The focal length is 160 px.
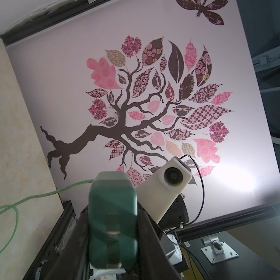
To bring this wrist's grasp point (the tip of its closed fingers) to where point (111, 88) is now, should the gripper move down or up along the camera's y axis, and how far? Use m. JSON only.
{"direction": "up", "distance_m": 0.259}

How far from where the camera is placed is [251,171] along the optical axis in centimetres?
79.6

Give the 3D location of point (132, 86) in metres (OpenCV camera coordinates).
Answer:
(-0.038, -0.220, 0.679)

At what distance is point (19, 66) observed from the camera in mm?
599

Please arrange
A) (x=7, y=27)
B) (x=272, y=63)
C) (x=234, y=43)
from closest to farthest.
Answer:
(x=7, y=27) < (x=234, y=43) < (x=272, y=63)

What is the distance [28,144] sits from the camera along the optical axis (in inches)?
20.08

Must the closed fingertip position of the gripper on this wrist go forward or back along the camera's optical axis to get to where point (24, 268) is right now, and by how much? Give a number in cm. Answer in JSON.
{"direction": "forward", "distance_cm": 27.4}

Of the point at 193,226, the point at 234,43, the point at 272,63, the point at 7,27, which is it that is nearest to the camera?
the point at 7,27

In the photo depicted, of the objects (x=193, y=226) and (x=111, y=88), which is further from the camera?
(x=193, y=226)

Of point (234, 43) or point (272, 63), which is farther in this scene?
point (272, 63)

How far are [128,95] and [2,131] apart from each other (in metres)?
0.482

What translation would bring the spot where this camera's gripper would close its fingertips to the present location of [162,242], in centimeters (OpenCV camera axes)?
(4.1, 5.7, 8.7)

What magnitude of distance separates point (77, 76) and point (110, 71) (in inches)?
5.90

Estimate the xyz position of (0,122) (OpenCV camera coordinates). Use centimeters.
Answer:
(-42.1, -4.8, 40.3)

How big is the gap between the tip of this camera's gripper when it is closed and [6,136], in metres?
0.508

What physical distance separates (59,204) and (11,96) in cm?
44.1

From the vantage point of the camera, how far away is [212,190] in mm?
787

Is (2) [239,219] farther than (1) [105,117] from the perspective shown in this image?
Yes

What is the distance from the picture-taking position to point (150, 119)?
0.707 m

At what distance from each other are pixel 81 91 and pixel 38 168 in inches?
13.55

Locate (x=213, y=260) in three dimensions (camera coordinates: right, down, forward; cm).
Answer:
(29.5, 46.9, 74.6)

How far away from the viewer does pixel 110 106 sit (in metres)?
0.677

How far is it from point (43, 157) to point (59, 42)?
0.470 meters

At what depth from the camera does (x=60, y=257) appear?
5.9cm

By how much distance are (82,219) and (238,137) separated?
0.818m

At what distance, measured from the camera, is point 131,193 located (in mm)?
85

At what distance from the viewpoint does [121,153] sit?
2.334ft
